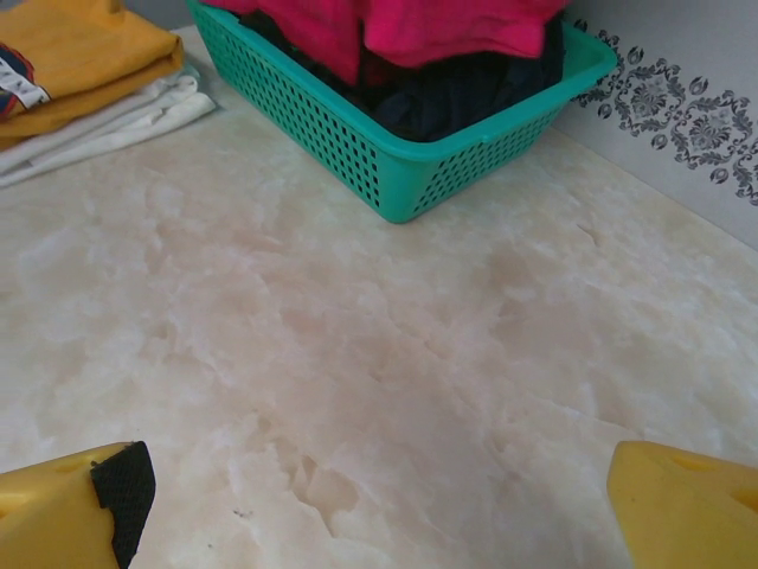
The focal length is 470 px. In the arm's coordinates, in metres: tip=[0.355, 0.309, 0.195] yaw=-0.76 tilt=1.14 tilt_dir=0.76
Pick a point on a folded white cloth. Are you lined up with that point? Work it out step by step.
Folded white cloth: pixel (130, 114)
Where the gripper would land, going straight down: below the image
Offset right in the image ≈ -0.206 m
Offset up in the image ≈ 0.353 m
Image right, in the arm's axes = (cos(yaw), sin(yaw)) = (cos(-0.76), sin(-0.76)) = (0.725, -0.689)
Image up, in the arm's axes = (-sin(yaw), cos(yaw)) = (0.689, 0.725)
Move = offset right × image right + offset up × image up = -0.206 × (0.725, -0.689) + 0.353 × (0.689, 0.725) = (0.094, 0.398) m
Target = tip + move = (0.355, 0.309) + (0.094, 0.398) = (0.449, 0.707) m
Length of the move = √(0.094² + 0.398²) = 0.409 m
Lined up (within 0.02 m)? 0.409 ≥ 0.02, so no
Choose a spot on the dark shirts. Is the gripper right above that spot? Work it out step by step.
Dark shirts: pixel (474, 100)
Where the gripper would land, going straight down: below the image
Offset right in the image ≈ 0.083 m
Offset up in the image ≈ 0.304 m
Image right, in the arm's axes = (cos(yaw), sin(yaw)) = (cos(-0.76), sin(-0.76)) = (0.725, -0.689)
Image up, in the arm's axes = (-sin(yaw), cos(yaw)) = (0.689, 0.725)
Move = offset right × image right + offset up × image up = 0.083 × (0.725, -0.689) + 0.304 × (0.689, 0.725) = (0.270, 0.163) m
Target = tip + move = (0.355, 0.309) + (0.270, 0.163) = (0.625, 0.472) m
Length of the move = √(0.270² + 0.163²) = 0.315 m
Lined up (within 0.02 m)? 0.315 ≥ 0.02, so no
